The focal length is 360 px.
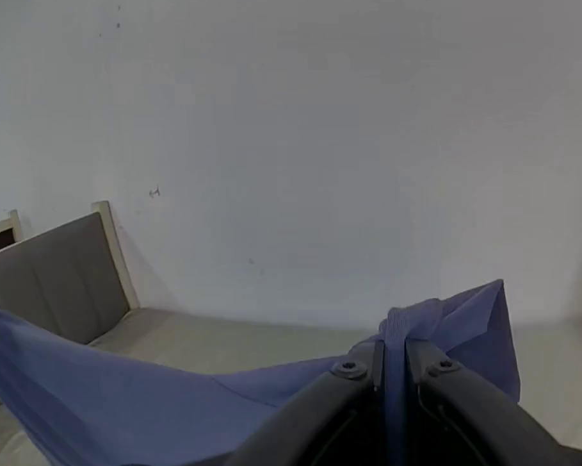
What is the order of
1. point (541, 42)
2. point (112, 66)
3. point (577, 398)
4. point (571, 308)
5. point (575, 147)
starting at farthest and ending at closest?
point (112, 66) → point (571, 308) → point (575, 147) → point (541, 42) → point (577, 398)

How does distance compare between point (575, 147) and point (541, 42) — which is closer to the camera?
point (541, 42)

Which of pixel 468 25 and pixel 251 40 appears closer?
pixel 468 25

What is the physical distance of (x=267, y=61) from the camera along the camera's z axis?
2.668 ft

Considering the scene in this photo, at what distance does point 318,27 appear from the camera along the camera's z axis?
2.407 feet

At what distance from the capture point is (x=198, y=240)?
109.2cm

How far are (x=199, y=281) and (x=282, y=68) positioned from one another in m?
0.69

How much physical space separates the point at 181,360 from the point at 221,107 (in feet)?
2.16

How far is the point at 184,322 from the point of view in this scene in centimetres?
114.2

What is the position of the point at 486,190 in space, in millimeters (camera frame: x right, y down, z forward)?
(414, -87, 691)

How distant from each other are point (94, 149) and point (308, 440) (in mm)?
1382

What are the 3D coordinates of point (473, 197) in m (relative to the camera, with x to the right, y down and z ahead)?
(0.389, -0.072, 0.709)

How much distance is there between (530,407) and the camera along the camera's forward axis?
50.6 cm

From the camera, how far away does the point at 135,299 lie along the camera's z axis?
131.8 cm

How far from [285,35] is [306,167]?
0.32m

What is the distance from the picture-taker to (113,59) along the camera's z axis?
1.05m

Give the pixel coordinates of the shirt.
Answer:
[157,406]

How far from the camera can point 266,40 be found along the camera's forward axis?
31.38 inches
